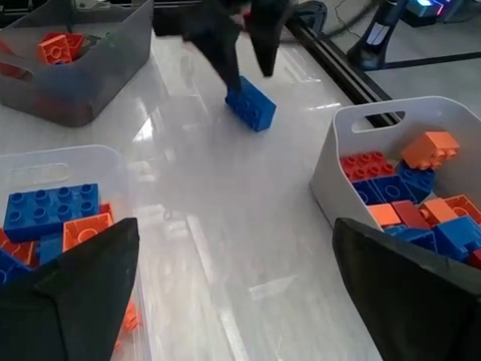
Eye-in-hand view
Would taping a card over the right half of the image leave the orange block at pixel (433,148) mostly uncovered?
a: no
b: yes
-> a
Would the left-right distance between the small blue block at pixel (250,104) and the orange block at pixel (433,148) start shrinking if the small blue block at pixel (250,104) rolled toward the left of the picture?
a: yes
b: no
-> b
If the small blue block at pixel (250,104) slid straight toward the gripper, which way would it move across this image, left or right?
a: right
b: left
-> b
